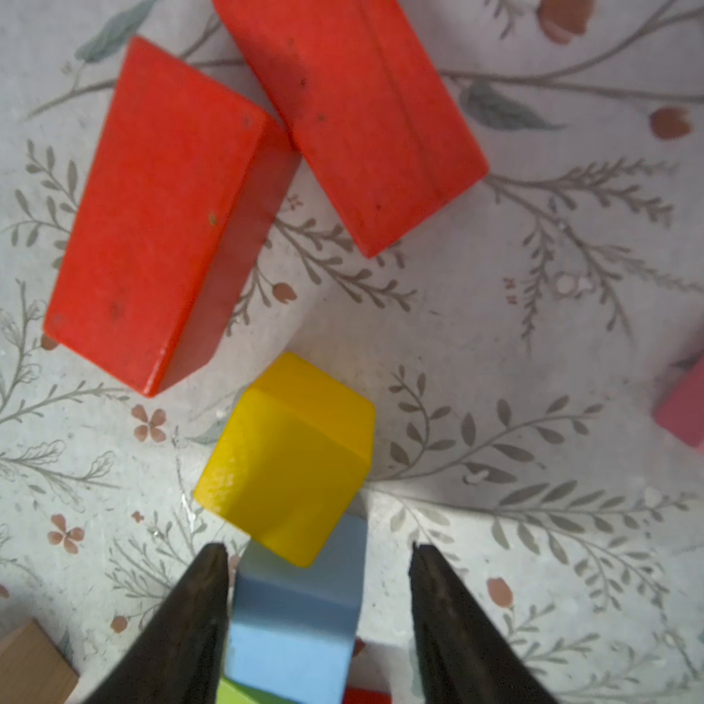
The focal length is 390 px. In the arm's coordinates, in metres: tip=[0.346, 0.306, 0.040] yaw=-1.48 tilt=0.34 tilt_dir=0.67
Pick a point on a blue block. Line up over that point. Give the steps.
Blue block: at (294, 617)
Going straight down, the gripper lands at: (322, 569)
Gap right in the picture: about -0.005 m
Gap up in the picture: about -0.007 m
Picture right, in the arm's axes = (cos(yaw), sin(yaw)) = (cos(-1.48), sin(-1.48)) = (0.091, -0.996)
Picture up, in the arm's axes = (-sin(yaw), cos(yaw)) = (0.996, 0.091)
Move = gap right * picture right + gap up * picture up = -0.005 * (0.091, -0.996) + (-0.007) * (0.996, 0.091) = (-0.007, 0.004) m
Target = tip + move = (0.346, 0.306) + (-0.007, 0.004) = (0.339, 0.310) m
Distance to move = sqrt((-0.007)^2 + 0.004^2) = 0.008 m
Already lined up (within 0.02 m)? 0.008 < 0.02, so yes
